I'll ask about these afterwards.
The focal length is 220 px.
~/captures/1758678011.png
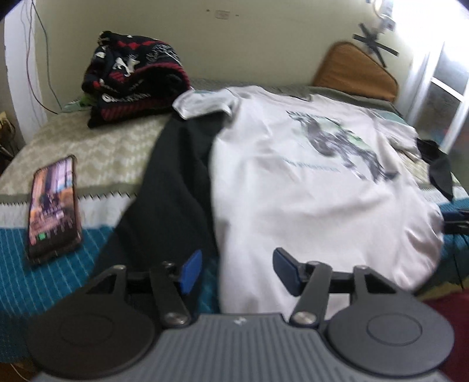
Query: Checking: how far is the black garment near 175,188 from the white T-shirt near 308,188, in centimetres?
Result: about 16.2 cm
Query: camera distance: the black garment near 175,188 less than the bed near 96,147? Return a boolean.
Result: true
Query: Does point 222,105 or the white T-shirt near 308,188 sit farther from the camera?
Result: point 222,105
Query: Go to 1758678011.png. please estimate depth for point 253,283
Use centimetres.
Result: about 17.6 cm
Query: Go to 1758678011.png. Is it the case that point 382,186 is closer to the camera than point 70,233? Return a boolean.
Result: false
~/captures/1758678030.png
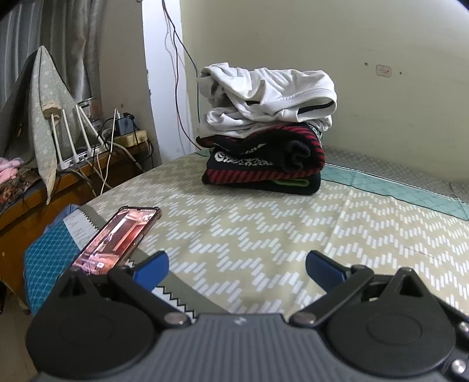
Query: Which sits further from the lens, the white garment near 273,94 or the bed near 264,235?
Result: the white garment
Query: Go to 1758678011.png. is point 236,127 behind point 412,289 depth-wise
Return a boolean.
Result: true
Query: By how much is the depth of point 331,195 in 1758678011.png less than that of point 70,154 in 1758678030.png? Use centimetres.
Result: 22.9 cm
